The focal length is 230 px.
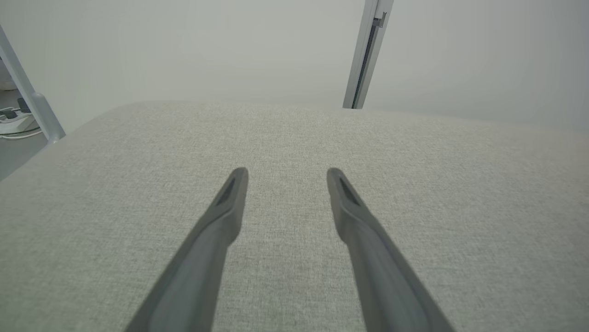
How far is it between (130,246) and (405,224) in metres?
0.222

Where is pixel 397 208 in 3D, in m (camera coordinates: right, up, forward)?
(0.096, -0.047, 0.209)

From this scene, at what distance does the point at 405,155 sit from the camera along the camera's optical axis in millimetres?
279

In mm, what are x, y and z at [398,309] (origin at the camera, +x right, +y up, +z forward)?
(25, -37, 53)

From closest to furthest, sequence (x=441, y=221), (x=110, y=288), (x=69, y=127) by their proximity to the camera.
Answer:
1. (x=110, y=288)
2. (x=441, y=221)
3. (x=69, y=127)

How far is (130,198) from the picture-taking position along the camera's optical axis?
7.97 inches

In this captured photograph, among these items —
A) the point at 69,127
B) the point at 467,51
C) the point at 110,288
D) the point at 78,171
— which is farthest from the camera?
the point at 69,127

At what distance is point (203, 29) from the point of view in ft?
1.899

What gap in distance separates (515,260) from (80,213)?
36.7cm

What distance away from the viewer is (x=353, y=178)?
0.238 metres

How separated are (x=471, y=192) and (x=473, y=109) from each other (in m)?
0.629

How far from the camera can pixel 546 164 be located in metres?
0.283

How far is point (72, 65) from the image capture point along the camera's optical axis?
636 mm

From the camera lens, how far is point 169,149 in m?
0.268

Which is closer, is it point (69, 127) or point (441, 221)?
point (441, 221)

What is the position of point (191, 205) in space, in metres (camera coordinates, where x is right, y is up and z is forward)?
(-0.091, -0.042, 0.199)

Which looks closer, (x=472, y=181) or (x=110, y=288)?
(x=110, y=288)

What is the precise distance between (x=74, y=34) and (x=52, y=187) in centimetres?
63.5

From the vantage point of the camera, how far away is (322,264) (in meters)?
0.163

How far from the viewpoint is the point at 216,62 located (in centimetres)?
62.8

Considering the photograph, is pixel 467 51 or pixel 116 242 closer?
pixel 116 242

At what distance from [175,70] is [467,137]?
715 mm

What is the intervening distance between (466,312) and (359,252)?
0.139 meters
